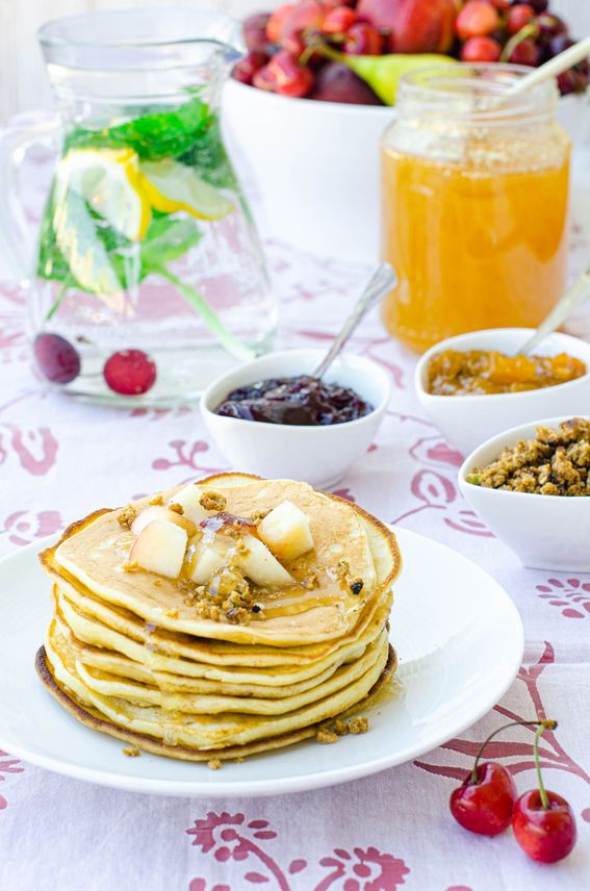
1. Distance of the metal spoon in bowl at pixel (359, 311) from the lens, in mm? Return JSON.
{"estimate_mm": 880}
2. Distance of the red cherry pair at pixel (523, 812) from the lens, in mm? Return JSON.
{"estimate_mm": 580}
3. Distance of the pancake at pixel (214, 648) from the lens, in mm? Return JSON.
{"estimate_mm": 595}
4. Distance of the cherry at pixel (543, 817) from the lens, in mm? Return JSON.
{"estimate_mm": 576}
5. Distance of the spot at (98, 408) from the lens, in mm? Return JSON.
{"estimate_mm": 908}
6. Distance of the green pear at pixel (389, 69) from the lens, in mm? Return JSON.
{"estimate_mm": 1027}
